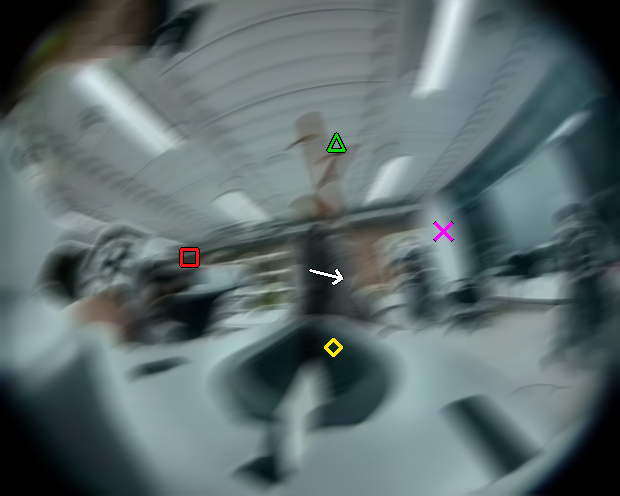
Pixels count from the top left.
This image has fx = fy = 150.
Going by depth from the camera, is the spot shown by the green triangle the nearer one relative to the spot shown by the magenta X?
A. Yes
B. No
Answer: A.
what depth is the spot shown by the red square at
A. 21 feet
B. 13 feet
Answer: B.
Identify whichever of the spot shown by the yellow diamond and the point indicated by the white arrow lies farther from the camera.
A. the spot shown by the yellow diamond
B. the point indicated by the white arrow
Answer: B.
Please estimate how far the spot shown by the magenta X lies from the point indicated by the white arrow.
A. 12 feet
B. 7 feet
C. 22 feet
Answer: A.
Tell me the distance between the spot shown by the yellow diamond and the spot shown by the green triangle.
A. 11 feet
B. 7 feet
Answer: B.
